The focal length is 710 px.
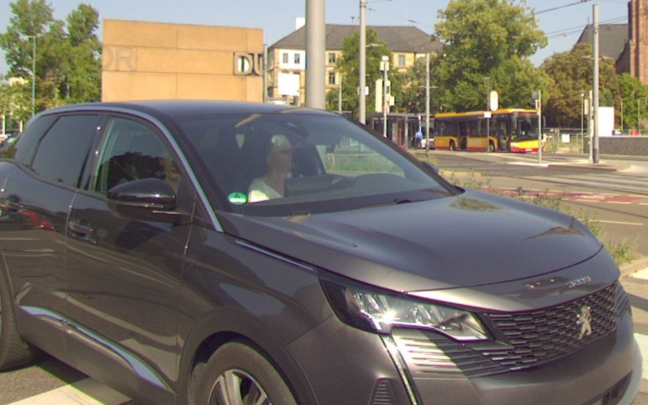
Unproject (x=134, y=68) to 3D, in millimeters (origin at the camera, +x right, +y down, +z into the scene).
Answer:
(-10847, -7533, 41754)

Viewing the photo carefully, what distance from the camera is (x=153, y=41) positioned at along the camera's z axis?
137 ft

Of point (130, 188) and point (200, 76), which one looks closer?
point (130, 188)

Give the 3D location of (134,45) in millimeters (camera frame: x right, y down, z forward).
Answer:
(-10838, -8834, 41650)

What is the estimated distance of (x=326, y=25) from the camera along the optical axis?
9.07m

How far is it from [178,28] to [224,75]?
12.2ft

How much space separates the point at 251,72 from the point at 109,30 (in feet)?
27.3

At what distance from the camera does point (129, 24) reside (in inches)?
1633

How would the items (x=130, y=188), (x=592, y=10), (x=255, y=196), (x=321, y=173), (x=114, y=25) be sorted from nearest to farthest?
1. (x=321, y=173)
2. (x=130, y=188)
3. (x=255, y=196)
4. (x=592, y=10)
5. (x=114, y=25)

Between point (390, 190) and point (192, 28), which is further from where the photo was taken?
point (192, 28)

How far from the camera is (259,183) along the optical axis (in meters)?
4.83

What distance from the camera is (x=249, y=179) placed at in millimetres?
4935

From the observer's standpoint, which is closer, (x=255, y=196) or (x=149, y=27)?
(x=255, y=196)

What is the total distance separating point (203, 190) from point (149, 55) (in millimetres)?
39331

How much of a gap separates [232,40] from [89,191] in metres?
40.2

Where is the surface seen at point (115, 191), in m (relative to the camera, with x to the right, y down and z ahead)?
(-1.21, -0.08, 4.35)

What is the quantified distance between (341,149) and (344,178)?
1.57 ft

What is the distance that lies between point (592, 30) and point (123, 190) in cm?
3048

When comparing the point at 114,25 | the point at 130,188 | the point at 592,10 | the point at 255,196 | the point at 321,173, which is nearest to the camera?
the point at 321,173

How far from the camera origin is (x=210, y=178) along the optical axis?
4815 millimetres

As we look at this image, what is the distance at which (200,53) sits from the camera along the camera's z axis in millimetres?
42679

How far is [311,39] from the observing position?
29.3 ft

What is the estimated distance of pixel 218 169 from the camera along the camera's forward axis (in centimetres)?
471
